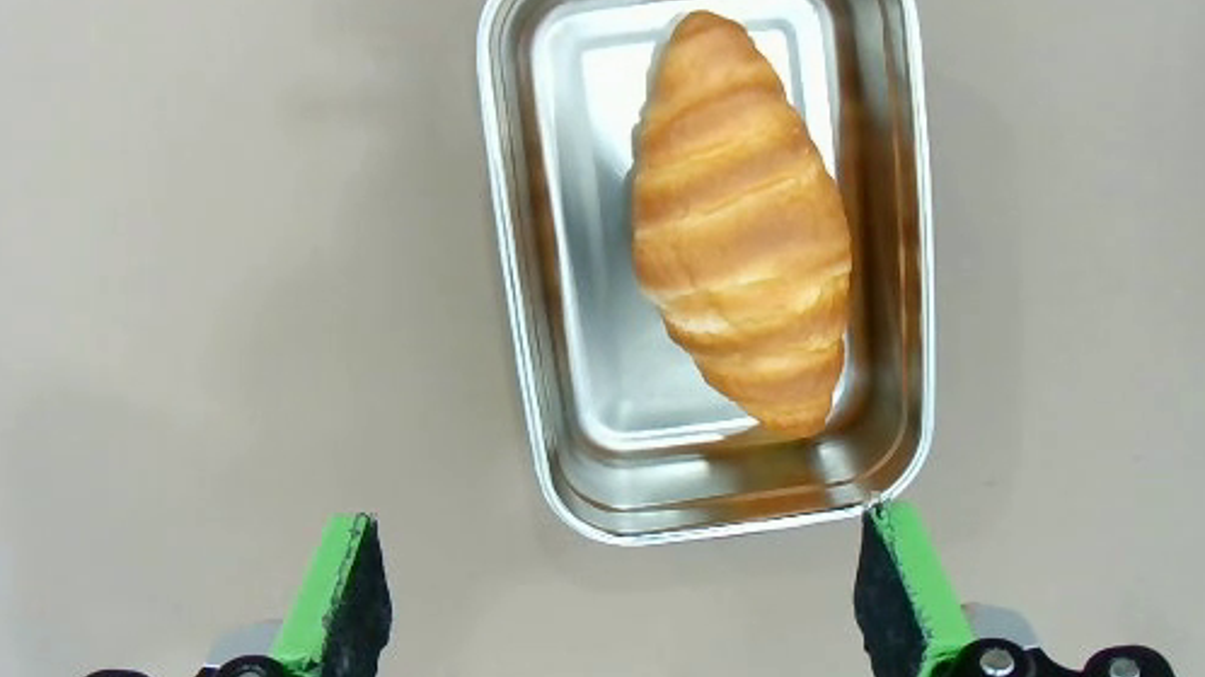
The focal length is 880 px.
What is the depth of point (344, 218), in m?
0.304
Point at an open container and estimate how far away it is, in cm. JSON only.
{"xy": [521, 301], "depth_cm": 26.1}
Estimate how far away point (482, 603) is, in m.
0.343
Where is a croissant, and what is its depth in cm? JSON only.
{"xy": [739, 226], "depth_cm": 25.8}
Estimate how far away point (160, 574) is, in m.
0.344
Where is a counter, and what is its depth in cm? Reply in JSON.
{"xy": [136, 180], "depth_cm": 30.1}
